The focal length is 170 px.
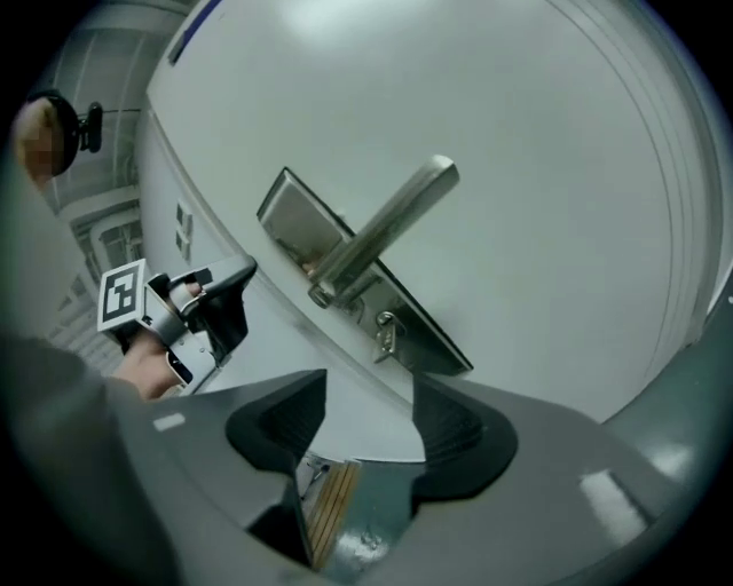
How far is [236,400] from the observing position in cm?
4.6

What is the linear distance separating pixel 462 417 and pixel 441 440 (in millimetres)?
25

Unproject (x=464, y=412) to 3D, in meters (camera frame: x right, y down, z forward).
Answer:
(0.031, 0.040, 0.046)

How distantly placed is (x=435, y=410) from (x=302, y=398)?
2.32 inches

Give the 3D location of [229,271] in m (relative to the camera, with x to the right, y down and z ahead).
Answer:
(-0.153, -0.020, 0.156)

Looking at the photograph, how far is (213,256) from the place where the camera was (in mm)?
353

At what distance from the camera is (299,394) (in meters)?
0.066

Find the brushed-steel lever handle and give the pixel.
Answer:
[385,236]

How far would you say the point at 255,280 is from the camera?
0.339 metres

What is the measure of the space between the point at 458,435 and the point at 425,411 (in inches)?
1.00

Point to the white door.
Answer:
(540, 148)

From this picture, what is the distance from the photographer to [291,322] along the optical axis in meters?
0.360

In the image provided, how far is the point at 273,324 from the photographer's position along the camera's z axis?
35.9 cm

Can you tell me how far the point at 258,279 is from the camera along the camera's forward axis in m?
0.333

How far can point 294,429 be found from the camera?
0.062 m
